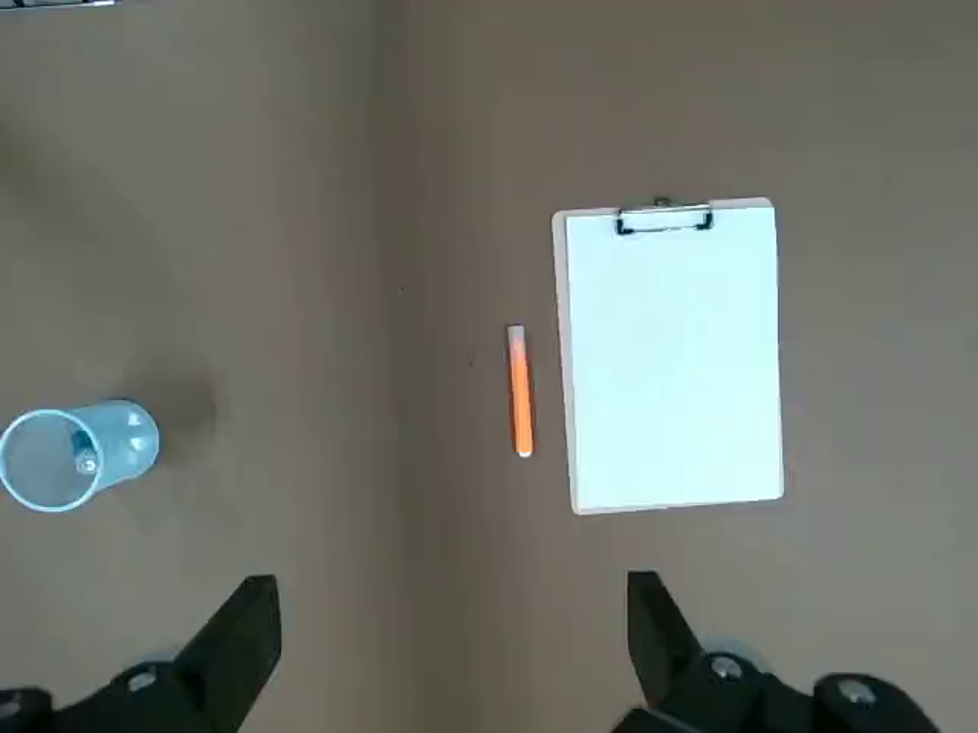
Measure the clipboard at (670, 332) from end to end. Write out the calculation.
Actual span: about 31.4 cm
Edges: (662, 198), (682, 505)
Apparent span = sqrt((682 - 662)^2 + (505 - 198)^2) = 308 px
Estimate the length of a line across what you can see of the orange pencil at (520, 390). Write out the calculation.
Actual span: about 13.4 cm
Edges: (517, 325), (524, 456)
Apparent span = sqrt((524 - 517)^2 + (456 - 325)^2) = 131 px
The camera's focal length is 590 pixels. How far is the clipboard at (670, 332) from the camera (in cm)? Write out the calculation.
Depth = focal length * actual span / apparent span = 590 * 31.4 / 308 = 60.1 cm
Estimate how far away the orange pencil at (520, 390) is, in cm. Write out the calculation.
Depth = focal length * actual span / apparent span = 590 * 13.4 / 131 = 60.4 cm
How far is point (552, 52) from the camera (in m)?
0.585
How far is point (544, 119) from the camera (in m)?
0.588
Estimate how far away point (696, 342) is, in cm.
60.3
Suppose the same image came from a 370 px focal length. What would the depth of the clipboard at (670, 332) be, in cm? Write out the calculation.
Depth = focal length * actual span / apparent span = 370 * 31.4 / 308 = 37.7 cm
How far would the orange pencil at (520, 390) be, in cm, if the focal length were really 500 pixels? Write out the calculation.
Depth = focal length * actual span / apparent span = 500 * 13.4 / 131 = 51.1 cm
